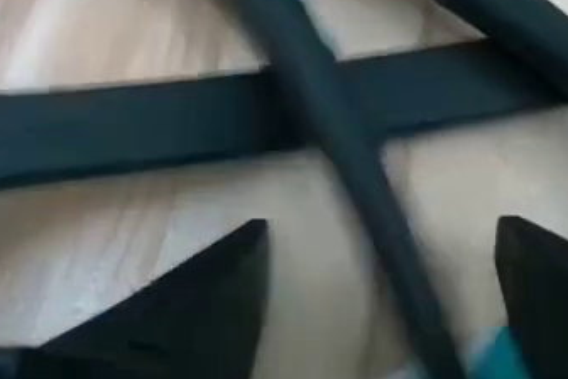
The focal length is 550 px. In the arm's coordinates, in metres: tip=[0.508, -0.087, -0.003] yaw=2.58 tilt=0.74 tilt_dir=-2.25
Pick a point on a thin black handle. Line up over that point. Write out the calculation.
Thin black handle: pixel (359, 180)
Where the gripper would land: (387, 245)
Error right in the image: about -0.006 m
Error up in the image: about 0.010 m
Image right, in the arm's axes = (cos(yaw), sin(yaw)) = (cos(2.58), sin(2.58)) = (-0.846, 0.533)
Image up, in the arm's axes = (-sin(yaw), cos(yaw)) = (-0.533, -0.846)
Move = error right * image right + error up * image up = -0.006 * (-0.846, 0.533) + 0.010 * (-0.533, -0.846) = (0.000, -0.012) m
New position = tip + move = (0.508, -0.087) + (0.000, -0.012) = (0.508, -0.099) m
Length of the move = sqrt(0.000^2 + (-0.012)^2) = 0.012 m
Lined up before the move (within 0.02 m)? 0.012 < 0.02, so yes
